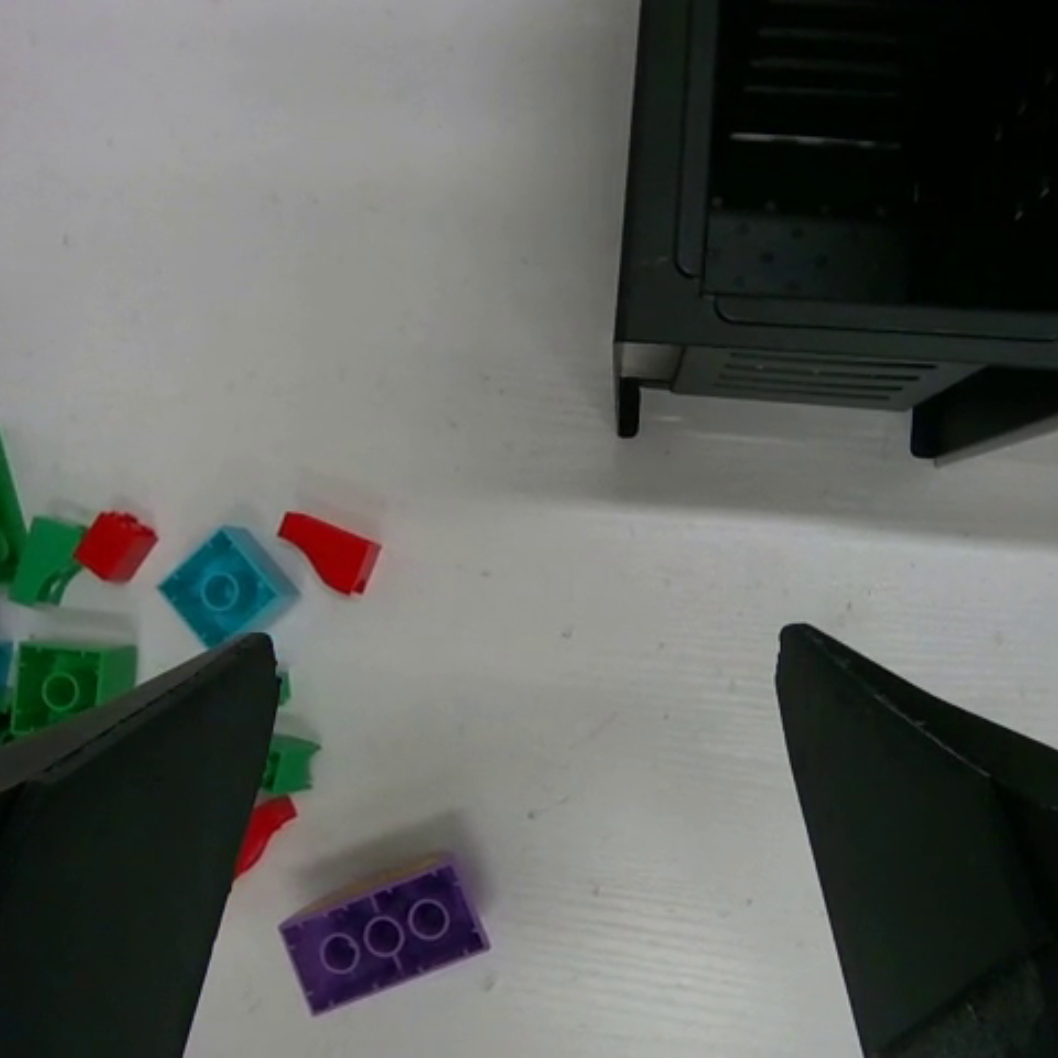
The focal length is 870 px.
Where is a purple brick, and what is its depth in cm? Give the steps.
Location: (406, 924)
Endpoints: (294, 966), (466, 900)
Apparent span = √((466 − 294)² + (966 − 900)²) = 184 px
True span ≈ 6.2 cm
Distance from the camera = focal length × true span ÷ apparent span = 870 × 6.2 ÷ 184 = 29.3 cm
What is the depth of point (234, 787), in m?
0.13
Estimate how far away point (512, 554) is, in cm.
30.5
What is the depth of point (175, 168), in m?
0.32
